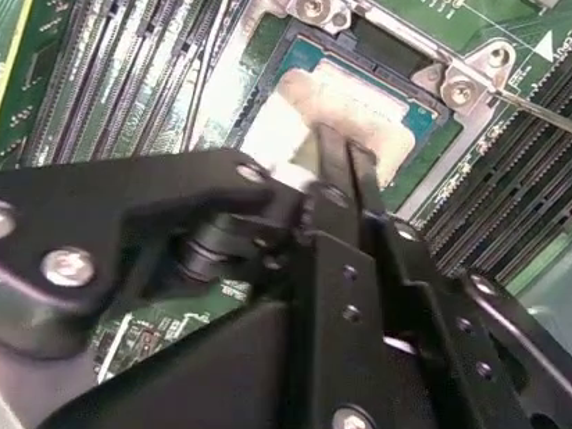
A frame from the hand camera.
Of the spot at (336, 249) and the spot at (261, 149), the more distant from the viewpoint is the spot at (261, 149).
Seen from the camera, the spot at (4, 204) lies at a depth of 0.075 m.
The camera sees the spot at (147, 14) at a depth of 0.144 m.
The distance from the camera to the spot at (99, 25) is 0.146 m.
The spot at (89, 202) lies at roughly 0.084 m from the camera.
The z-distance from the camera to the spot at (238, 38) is 0.147 m.
